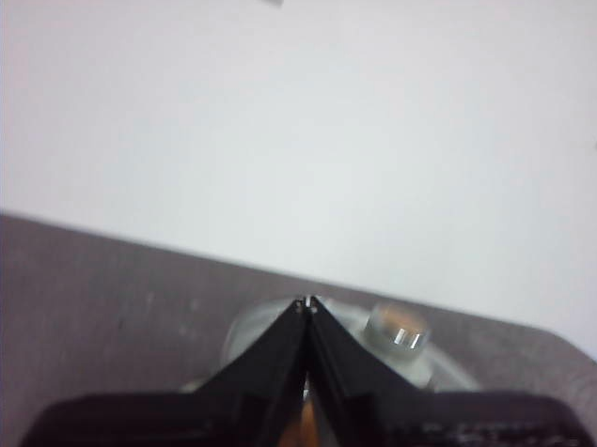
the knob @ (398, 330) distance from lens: 29.3 centimetres
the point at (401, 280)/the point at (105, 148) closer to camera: The point at (105, 148)
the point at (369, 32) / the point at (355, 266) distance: 45.2 centimetres
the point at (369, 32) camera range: 73.3 centimetres
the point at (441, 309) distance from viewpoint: 96.8 centimetres
